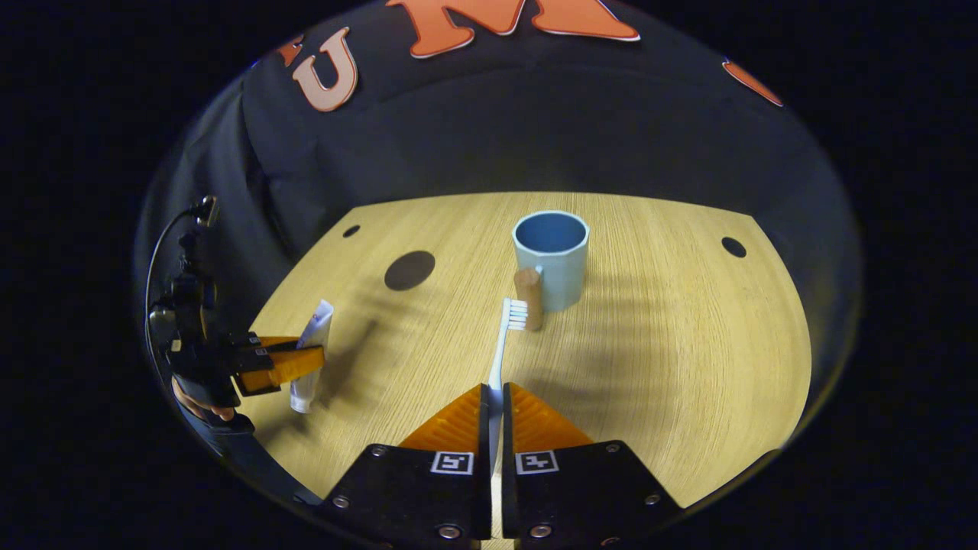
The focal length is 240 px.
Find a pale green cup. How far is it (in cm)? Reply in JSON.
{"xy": [552, 258], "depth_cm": 21.5}
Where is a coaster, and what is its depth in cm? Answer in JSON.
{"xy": [409, 270], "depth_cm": 41.7}
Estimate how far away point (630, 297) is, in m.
0.281
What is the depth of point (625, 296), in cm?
28.3
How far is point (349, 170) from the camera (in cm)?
54.9
